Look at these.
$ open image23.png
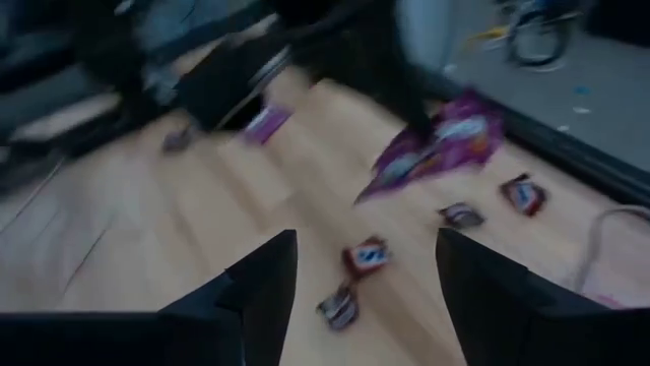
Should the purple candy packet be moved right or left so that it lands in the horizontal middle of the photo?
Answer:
left
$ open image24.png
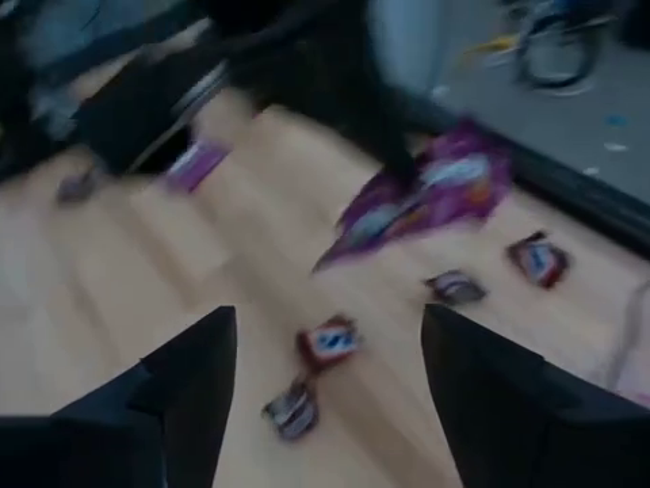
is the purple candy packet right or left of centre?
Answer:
right
